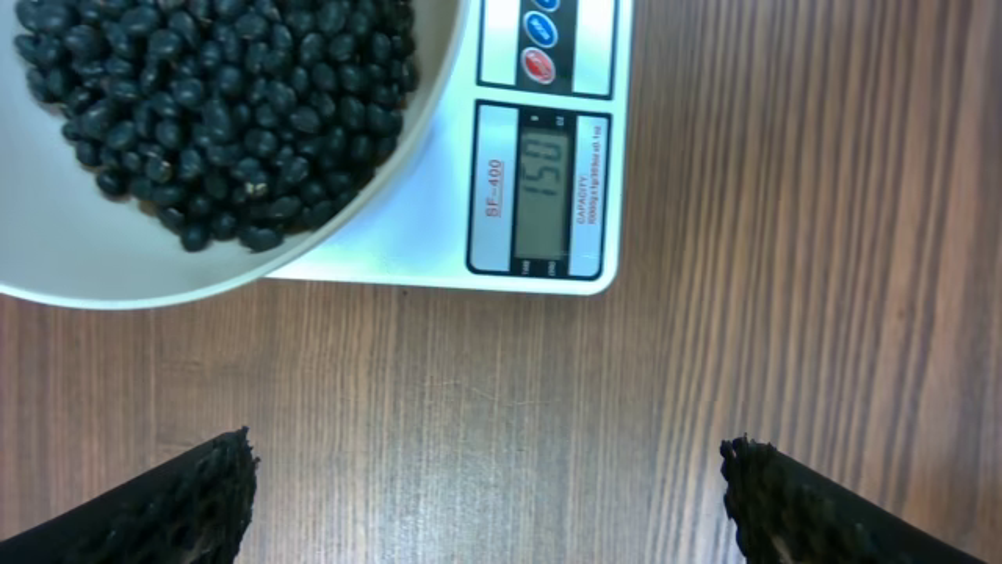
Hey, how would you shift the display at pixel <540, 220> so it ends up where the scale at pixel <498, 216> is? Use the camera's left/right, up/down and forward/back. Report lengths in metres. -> 0.017 m left; 0.001 m up; 0.003 m back
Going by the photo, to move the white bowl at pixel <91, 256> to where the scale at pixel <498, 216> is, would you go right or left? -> right
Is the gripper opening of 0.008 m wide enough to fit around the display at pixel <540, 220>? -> nope
